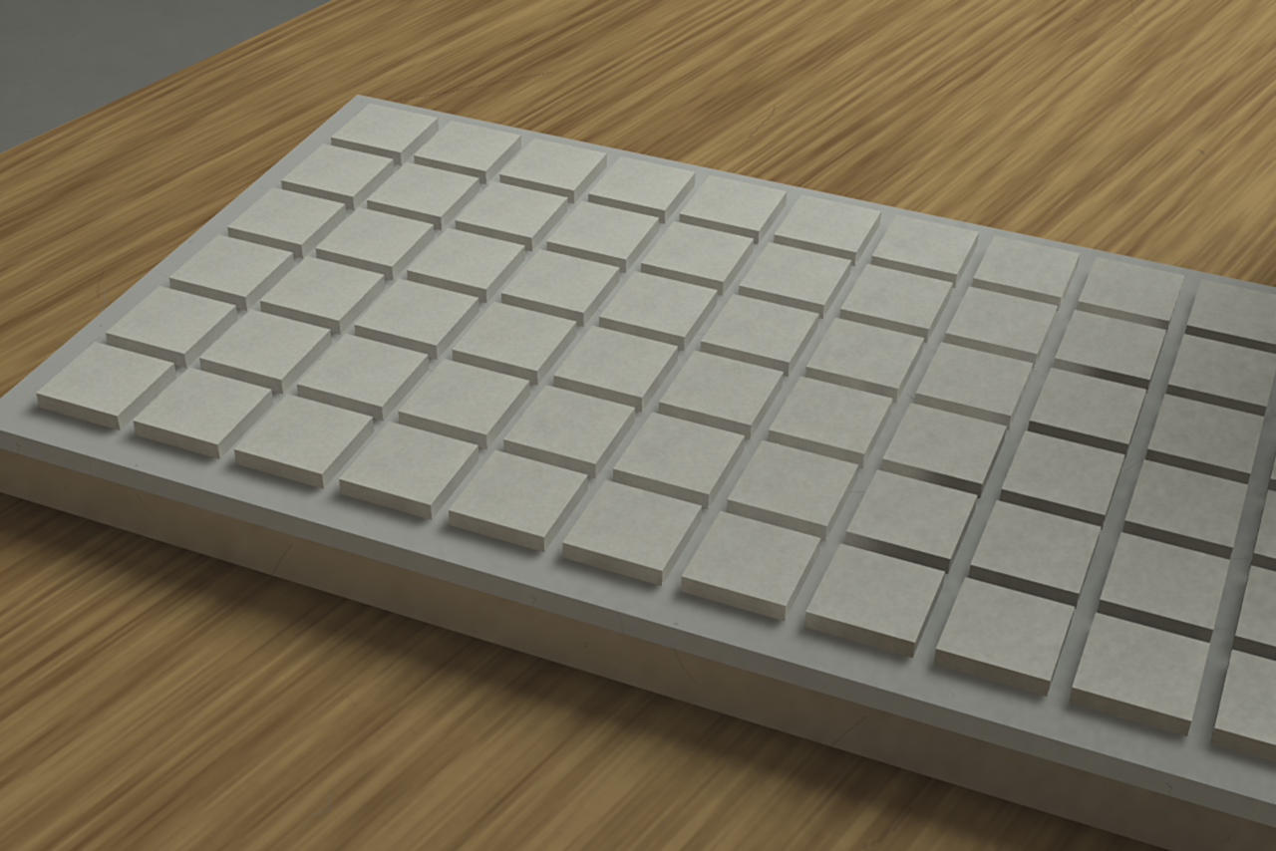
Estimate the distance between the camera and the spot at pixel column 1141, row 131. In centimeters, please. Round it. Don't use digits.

forty-one centimetres

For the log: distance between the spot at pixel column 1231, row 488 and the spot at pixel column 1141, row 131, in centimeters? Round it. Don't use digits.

fifteen centimetres

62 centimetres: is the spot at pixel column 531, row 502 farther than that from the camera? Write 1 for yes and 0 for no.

0

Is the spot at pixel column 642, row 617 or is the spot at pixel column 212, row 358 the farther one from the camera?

the spot at pixel column 212, row 358

